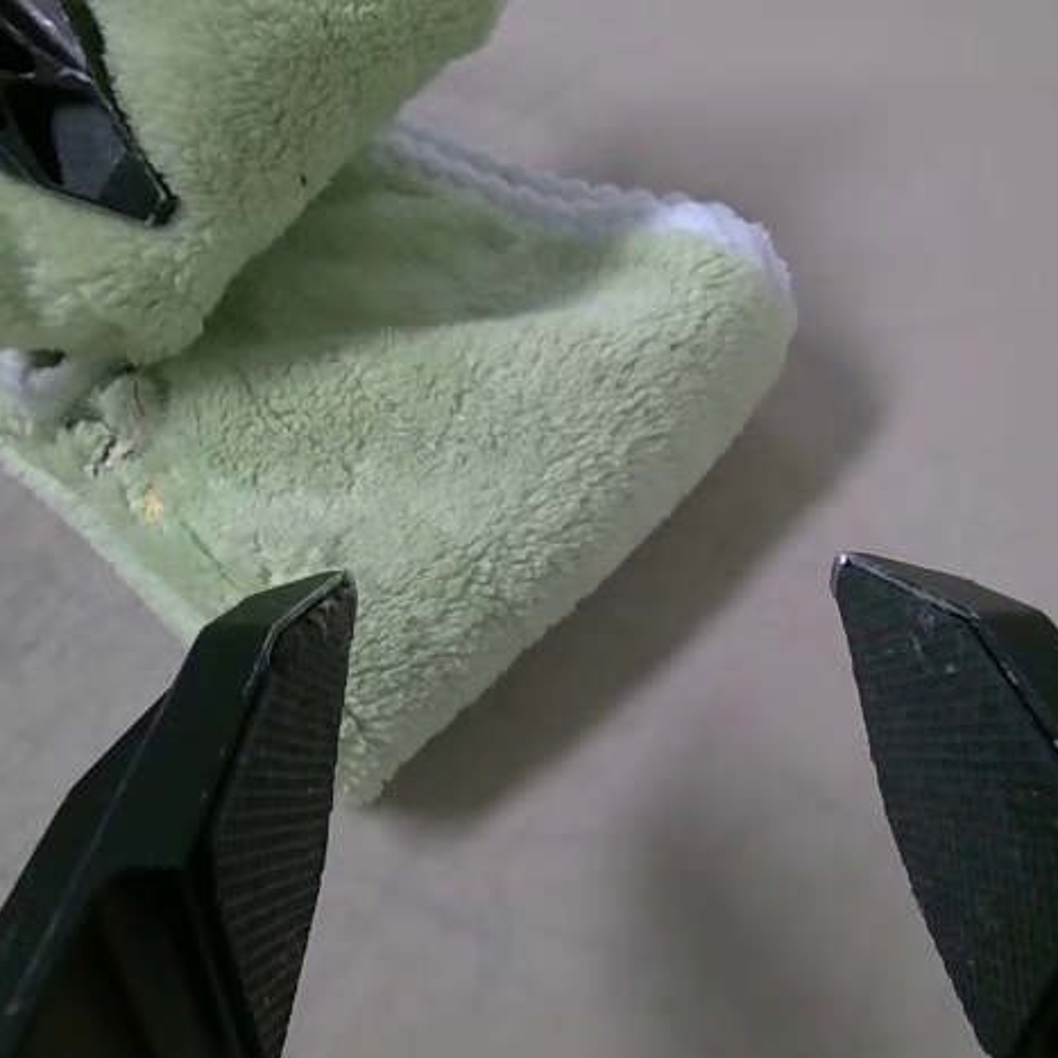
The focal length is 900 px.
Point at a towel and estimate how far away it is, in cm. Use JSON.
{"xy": [481, 384], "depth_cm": 15.0}
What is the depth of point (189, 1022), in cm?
6.2
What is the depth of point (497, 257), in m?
0.175
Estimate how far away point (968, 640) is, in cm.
7.5
